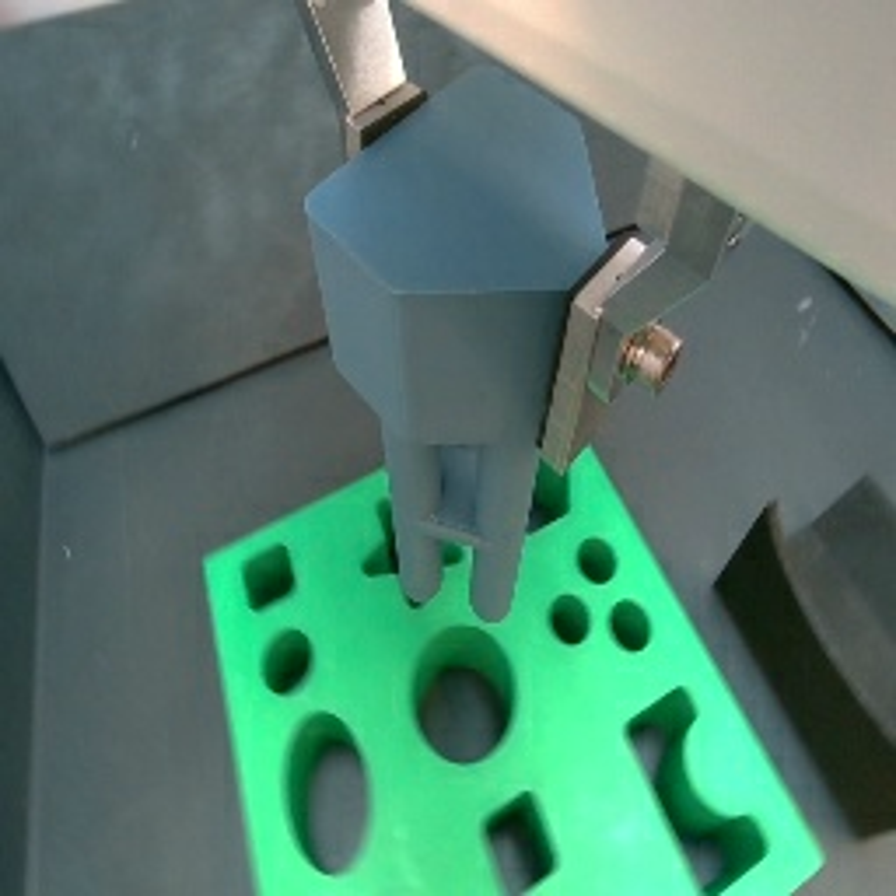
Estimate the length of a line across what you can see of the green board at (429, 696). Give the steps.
True size ≈ 24.6 cm
Opposite edges: (229, 713), (717, 672)
Size in the image = √((717 − 229)² + (713 − 672)²) = 490 px
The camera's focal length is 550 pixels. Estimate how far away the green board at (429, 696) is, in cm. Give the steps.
Distance from the camera = focal length × true size / size in the image = 550 × 24.6 / 490 = 27.6 cm
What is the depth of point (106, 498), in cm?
38.9
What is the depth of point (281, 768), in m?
0.260
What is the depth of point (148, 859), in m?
0.288
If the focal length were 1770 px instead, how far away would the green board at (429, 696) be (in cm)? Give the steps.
Distance from the camera = focal length × true size / size in the image = 1770 × 24.6 / 490 = 88.9 cm
